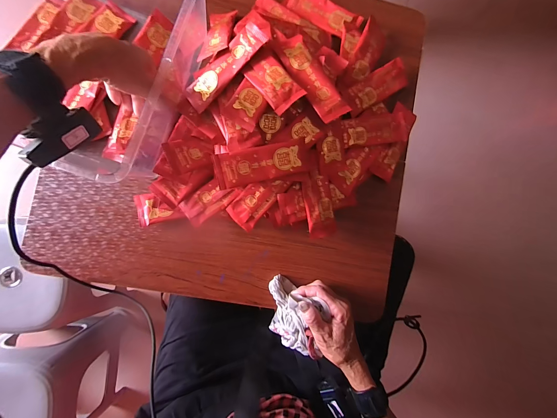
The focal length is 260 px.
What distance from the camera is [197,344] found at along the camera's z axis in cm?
43.4

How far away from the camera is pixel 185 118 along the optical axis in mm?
378

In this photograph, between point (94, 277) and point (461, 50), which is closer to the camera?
point (94, 277)

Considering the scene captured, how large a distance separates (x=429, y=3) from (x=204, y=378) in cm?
213.3

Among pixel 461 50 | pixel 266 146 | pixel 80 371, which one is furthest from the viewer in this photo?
pixel 461 50

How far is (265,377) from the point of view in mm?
409

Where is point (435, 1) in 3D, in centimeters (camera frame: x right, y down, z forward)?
(92.7, -122.3, 151.7)

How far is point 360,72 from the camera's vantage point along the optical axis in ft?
1.398

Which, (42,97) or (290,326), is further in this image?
(290,326)

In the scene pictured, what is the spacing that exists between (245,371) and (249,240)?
201 millimetres

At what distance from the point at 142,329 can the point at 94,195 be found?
762 mm

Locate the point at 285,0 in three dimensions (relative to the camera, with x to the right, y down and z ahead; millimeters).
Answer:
(13, -356, 440)

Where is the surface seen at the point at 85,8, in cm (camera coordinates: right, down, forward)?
(-29.8, -31.0, 39.7)

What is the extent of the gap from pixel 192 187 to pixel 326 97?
233mm

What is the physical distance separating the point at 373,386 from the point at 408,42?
573 millimetres

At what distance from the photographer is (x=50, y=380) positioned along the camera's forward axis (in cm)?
59.9

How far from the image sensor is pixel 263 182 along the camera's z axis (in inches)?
14.74

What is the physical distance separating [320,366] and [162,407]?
0.820 feet

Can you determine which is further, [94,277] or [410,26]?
[410,26]

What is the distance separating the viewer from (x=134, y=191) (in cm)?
40.2

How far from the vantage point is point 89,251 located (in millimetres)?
392

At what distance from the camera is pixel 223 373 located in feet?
1.321

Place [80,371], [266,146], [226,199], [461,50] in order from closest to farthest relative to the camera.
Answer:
[266,146], [226,199], [80,371], [461,50]
